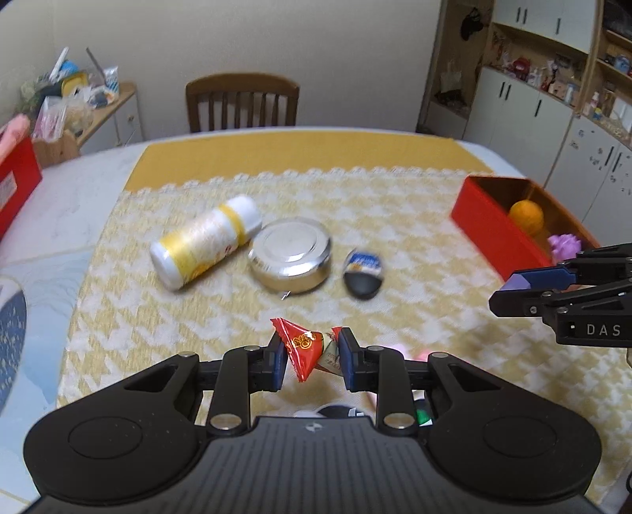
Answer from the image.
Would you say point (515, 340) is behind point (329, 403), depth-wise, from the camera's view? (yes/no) yes
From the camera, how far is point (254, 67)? about 0.954 metres
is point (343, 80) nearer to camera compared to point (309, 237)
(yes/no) no
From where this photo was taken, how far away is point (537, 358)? about 0.221 metres
